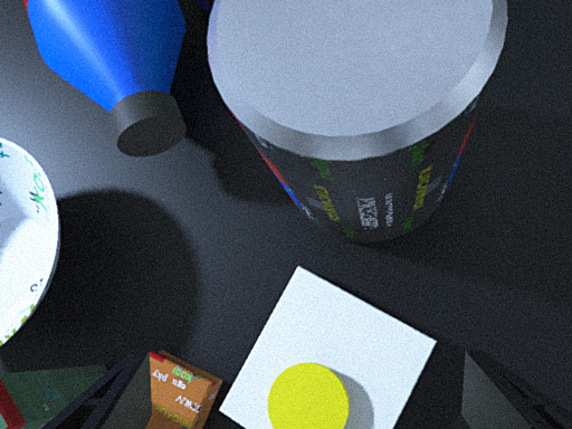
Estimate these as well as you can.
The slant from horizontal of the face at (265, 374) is 0 degrees.
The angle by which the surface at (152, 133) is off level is 90 degrees.
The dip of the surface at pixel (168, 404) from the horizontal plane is 0 degrees.
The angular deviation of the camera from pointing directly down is 18 degrees.
